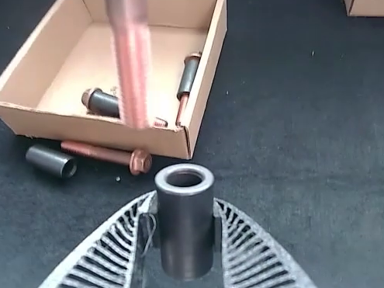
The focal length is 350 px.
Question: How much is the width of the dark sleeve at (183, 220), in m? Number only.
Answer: 0.019

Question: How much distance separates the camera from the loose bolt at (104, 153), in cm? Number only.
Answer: 26.6

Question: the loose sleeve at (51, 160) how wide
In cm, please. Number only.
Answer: 1.7

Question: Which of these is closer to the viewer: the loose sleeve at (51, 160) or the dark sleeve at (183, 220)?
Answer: dark sleeve

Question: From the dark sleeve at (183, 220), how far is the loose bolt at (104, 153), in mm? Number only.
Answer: 167

